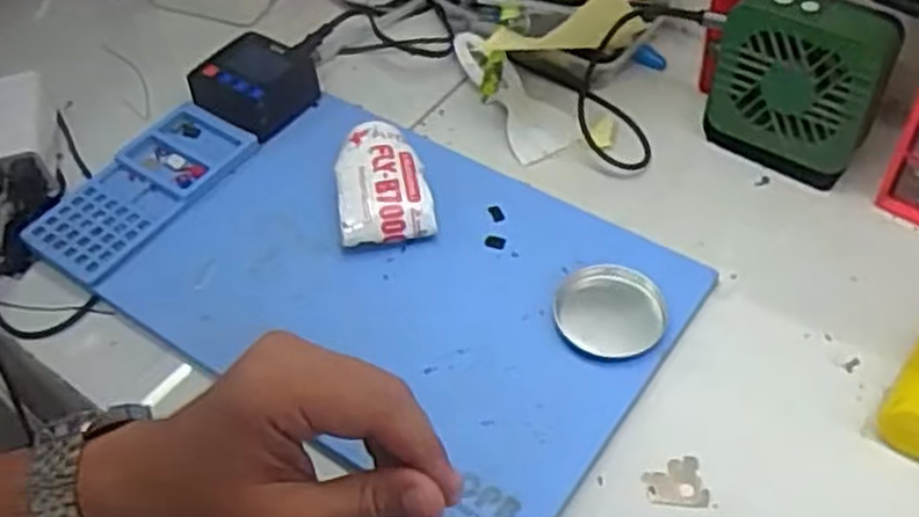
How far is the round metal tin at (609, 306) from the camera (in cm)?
52.7
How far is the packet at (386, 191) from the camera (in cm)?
58.5
